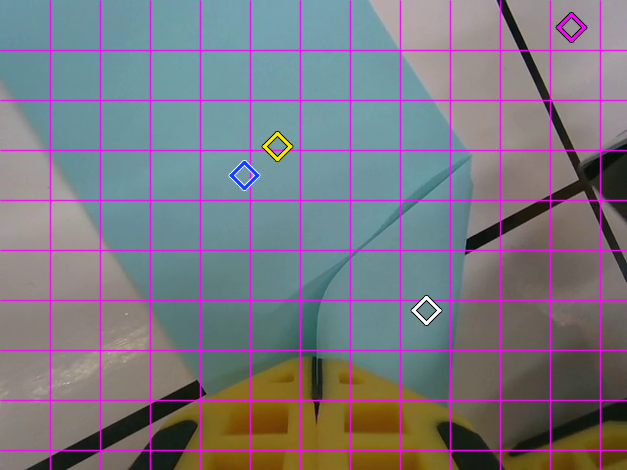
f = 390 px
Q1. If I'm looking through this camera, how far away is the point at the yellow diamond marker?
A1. Estimated at 0.10 m.

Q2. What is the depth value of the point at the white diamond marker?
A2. That's 0.11 m.

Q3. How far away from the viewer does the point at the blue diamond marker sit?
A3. It's about 0.10 m away.

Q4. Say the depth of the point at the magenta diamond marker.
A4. I'd estimate 0.14 m.

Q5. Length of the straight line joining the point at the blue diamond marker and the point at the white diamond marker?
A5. I'd say 0.06 m.

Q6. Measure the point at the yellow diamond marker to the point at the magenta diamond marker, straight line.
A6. They're about 0.12 m apart.

